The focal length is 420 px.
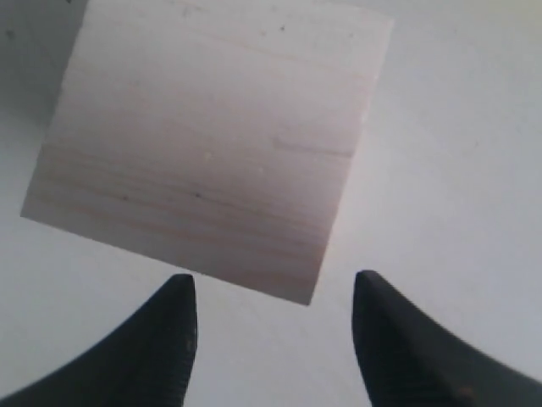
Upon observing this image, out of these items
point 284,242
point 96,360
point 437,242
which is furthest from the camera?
point 437,242

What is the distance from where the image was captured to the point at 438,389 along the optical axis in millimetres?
65

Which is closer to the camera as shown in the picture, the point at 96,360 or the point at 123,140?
the point at 96,360

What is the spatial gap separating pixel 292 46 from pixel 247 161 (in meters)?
0.032

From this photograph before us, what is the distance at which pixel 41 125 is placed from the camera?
0.193 metres

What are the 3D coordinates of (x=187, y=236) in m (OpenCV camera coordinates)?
(-0.021, 0.012, 0.105)

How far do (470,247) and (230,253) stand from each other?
122 mm

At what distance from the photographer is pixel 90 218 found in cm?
10.7

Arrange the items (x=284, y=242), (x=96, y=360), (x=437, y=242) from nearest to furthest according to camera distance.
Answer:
(x=96, y=360), (x=284, y=242), (x=437, y=242)

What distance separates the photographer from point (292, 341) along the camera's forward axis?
0.593 ft

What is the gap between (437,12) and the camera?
187mm

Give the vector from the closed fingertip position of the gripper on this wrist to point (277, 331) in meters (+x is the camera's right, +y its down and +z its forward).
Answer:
(0.002, 0.028, 0.061)

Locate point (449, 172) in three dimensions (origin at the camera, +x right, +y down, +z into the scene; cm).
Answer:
(7.8, -0.6, 18.2)

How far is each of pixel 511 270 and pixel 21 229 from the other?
0.704ft

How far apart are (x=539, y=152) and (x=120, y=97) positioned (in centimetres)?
17.1

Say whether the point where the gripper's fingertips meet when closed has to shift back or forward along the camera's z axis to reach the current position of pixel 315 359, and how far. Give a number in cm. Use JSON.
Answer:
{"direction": "forward", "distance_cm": 6.0}

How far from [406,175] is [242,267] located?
106 millimetres

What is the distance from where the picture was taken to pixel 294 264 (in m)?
0.104

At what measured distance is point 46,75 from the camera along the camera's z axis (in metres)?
0.195

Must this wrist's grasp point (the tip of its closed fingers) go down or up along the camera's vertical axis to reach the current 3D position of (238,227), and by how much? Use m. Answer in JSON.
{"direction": "up", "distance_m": 0.024}

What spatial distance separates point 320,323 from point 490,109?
0.388 ft

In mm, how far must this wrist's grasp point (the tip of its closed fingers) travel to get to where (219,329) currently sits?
73

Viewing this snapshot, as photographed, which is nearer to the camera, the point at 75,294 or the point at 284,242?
the point at 284,242

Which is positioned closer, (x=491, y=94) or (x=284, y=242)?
(x=284, y=242)

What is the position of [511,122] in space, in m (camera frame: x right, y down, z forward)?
(0.104, -0.028, 0.182)

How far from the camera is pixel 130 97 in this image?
107 mm

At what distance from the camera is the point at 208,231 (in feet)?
0.345
